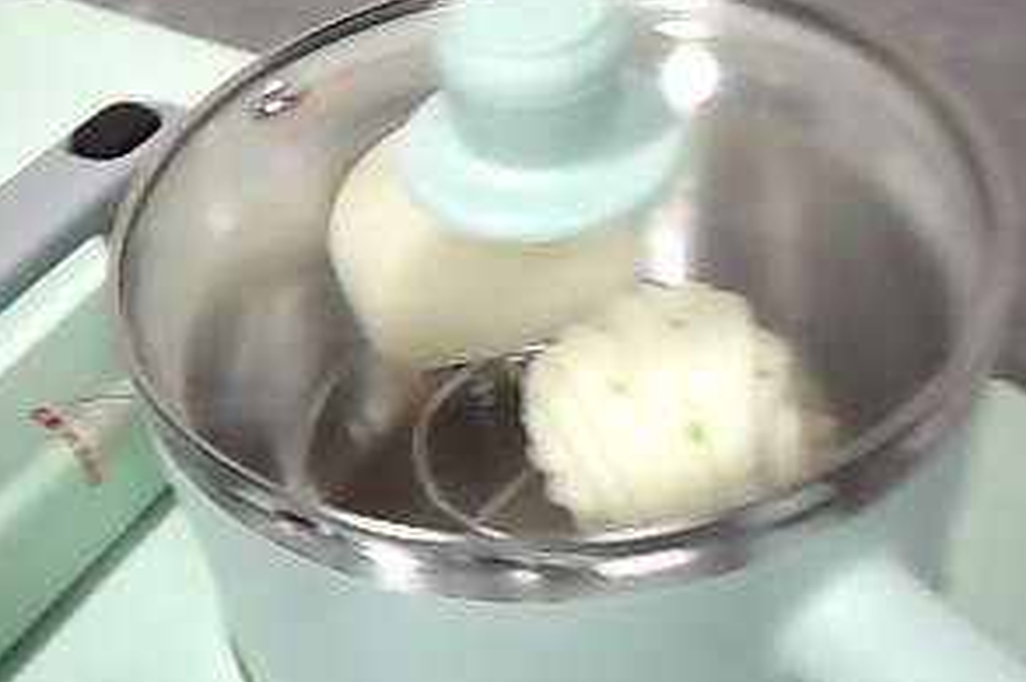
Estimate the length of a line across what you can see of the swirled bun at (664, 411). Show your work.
Real span ≈ 5.1 cm
Endpoints: (545, 482), (783, 342)
Apparent span = √((783 - 545)² + (482 - 342)²) = 276 px
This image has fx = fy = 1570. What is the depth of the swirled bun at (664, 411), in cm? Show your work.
Distance from the camera = focal length · real span / apparent span = 1570 · 5.1 / 276 = 29.0 cm
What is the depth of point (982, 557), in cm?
33.6
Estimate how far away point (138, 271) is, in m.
0.288
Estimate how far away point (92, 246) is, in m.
0.352
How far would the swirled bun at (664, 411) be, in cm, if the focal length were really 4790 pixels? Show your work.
Distance from the camera = focal length · real span / apparent span = 4790 · 5.1 / 276 = 88.5 cm
